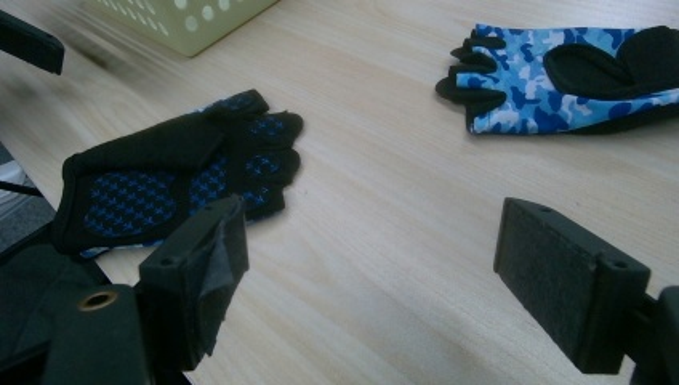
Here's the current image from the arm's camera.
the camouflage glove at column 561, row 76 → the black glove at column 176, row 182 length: 20.6 centimetres.
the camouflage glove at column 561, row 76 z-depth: 18.1 centimetres.
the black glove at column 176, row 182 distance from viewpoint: 17.7 centimetres.
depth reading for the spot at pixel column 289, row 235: 16.2 centimetres.
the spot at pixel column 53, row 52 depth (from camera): 23.2 centimetres.
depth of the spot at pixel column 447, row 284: 13.9 centimetres.
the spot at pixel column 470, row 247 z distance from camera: 14.7 centimetres.
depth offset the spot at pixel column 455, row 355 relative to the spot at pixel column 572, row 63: -7.0 centimetres.
